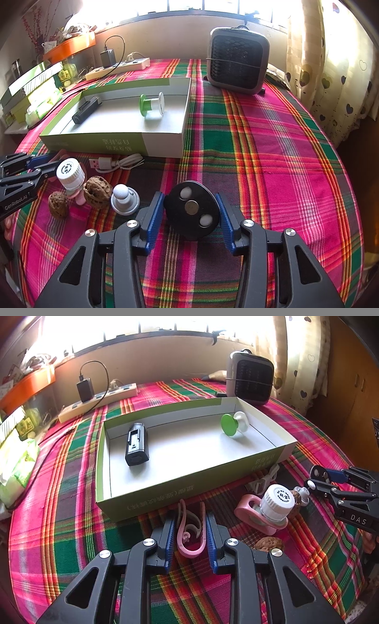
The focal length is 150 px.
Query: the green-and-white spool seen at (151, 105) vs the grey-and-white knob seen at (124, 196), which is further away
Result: The green-and-white spool
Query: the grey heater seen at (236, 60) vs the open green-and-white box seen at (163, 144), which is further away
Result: The grey heater
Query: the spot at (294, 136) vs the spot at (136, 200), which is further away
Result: The spot at (294, 136)
